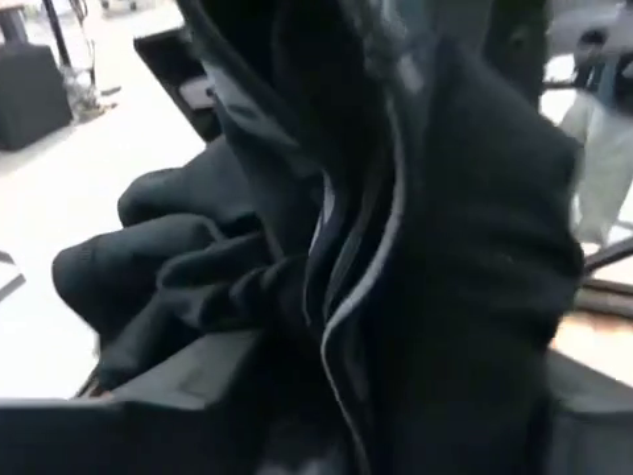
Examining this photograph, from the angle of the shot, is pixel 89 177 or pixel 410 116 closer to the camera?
pixel 410 116

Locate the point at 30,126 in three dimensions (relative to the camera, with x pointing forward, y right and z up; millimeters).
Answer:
(3051, -2031, 793)

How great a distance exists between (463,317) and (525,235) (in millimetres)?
17

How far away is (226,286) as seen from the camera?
0.323 ft

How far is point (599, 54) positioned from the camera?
10.7 cm

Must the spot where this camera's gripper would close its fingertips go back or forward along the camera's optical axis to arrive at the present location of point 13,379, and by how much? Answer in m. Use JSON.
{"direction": "forward", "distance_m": 1.413}

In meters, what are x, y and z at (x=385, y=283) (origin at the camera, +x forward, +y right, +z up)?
(0.068, 0.011, -0.007)

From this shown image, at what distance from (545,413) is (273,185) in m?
0.06

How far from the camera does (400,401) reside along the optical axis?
6.8 centimetres

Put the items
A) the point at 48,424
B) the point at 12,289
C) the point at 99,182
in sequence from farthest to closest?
1. the point at 99,182
2. the point at 12,289
3. the point at 48,424

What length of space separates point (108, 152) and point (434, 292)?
3.31 meters

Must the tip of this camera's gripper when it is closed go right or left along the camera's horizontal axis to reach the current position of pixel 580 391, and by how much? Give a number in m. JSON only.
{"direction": "right", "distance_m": 0.026}

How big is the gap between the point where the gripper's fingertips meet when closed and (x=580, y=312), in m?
0.66

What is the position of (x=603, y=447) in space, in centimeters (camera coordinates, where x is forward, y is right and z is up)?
(5.0, 3.4, -2.5)

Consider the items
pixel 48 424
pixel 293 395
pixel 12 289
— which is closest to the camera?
pixel 48 424

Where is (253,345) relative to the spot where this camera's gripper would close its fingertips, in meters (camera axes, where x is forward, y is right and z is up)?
(-0.033, -0.023, 0.001)

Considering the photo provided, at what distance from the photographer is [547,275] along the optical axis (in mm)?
69

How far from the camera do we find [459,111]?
6.7 centimetres

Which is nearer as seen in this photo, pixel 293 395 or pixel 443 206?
pixel 443 206

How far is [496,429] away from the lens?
6.6 cm

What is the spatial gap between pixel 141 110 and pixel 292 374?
148.36 inches

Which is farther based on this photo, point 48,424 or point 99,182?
point 99,182

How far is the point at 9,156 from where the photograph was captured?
9.529 feet

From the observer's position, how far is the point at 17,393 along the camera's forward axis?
1.48m

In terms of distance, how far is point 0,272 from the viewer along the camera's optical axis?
1996 mm

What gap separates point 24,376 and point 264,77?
6.136 ft

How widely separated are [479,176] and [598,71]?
8.0cm
